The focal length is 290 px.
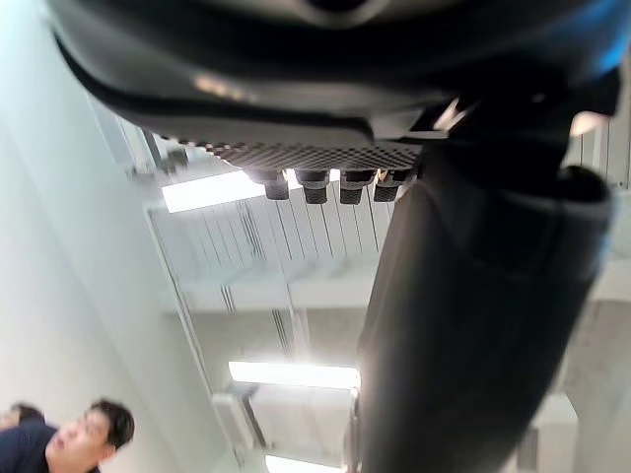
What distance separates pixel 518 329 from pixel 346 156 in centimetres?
4.8

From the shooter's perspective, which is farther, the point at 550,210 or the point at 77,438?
the point at 77,438

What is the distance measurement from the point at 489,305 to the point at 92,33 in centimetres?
7.1

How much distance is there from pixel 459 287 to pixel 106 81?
0.065 metres

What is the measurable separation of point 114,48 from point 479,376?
2.99 inches

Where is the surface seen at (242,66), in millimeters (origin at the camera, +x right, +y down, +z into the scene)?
(-12, -26, 41)

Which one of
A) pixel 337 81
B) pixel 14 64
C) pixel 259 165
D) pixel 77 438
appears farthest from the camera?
pixel 14 64

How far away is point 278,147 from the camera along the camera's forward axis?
6.4 cm

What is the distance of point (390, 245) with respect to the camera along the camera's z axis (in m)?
0.063

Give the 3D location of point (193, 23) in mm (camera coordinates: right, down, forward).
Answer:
(-17, -29, 38)

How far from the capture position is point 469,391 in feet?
0.170

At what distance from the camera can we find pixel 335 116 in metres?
0.047

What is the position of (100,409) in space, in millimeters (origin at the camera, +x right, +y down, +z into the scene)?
(-695, 481, 885)

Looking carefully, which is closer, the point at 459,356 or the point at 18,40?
the point at 459,356

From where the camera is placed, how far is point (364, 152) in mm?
63

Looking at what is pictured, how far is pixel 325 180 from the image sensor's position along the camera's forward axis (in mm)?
113

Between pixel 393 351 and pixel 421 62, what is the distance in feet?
0.159

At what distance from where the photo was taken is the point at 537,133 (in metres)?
0.045

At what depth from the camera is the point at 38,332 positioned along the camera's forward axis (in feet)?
4.922

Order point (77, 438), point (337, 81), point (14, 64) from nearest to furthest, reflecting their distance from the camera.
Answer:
point (337, 81)
point (77, 438)
point (14, 64)

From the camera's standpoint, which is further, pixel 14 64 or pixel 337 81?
pixel 14 64

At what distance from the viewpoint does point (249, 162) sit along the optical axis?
0.082 m

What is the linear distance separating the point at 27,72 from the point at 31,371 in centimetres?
156.4
